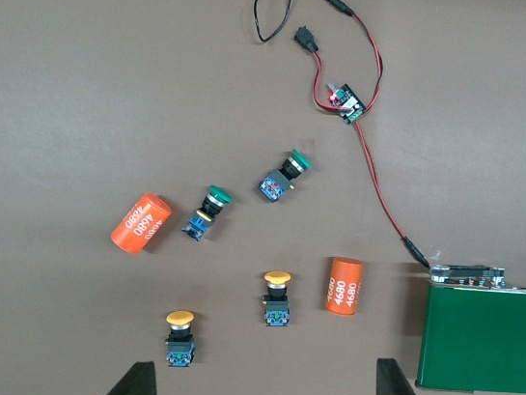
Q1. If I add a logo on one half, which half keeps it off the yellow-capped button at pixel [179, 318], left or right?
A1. right

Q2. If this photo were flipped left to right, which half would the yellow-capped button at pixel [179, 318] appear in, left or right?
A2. right

